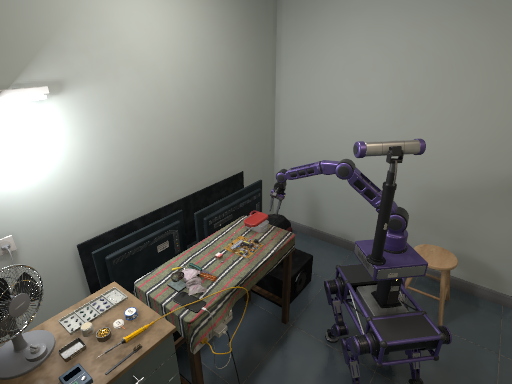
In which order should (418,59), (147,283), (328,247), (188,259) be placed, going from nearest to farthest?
(147,283), (188,259), (418,59), (328,247)

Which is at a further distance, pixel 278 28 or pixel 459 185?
pixel 278 28

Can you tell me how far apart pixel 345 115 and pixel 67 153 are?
2.091 m

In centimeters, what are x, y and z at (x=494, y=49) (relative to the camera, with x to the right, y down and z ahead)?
(149.5, -89.3, 196.3)

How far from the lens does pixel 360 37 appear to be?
2.408 metres

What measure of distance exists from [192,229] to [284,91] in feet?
5.061

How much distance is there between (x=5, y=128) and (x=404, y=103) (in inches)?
97.92

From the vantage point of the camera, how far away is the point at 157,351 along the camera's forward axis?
4.235ft

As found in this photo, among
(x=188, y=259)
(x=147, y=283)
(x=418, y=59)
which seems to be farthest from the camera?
(x=418, y=59)

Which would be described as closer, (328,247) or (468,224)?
(468,224)

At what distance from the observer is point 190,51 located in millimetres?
2127

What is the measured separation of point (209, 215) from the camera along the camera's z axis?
2.112m

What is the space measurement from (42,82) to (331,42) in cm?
206.8

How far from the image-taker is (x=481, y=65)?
2.027 meters

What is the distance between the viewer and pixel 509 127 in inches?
80.51

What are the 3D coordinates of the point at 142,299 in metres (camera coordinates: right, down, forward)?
(-0.565, 0.535, 1.559)

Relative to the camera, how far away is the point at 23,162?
59.61 inches

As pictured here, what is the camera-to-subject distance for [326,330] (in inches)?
87.32

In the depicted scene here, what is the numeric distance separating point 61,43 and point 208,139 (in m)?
1.147

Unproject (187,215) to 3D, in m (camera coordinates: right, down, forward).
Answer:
(-0.534, 0.183, 2.442)

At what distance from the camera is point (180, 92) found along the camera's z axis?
7.036ft

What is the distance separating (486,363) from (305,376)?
45.48 inches
